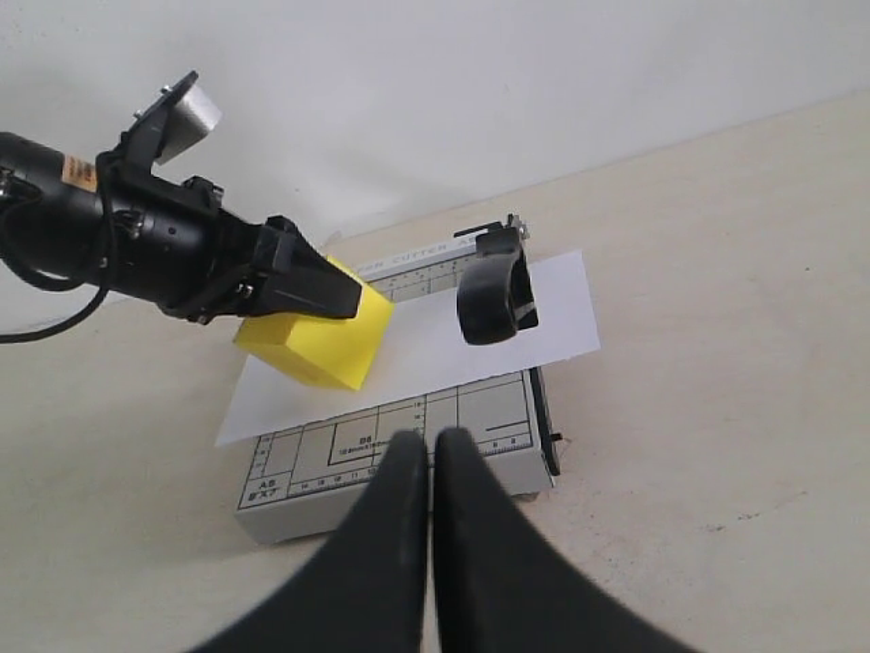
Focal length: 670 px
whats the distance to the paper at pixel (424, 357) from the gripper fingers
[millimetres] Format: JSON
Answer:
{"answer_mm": 312}
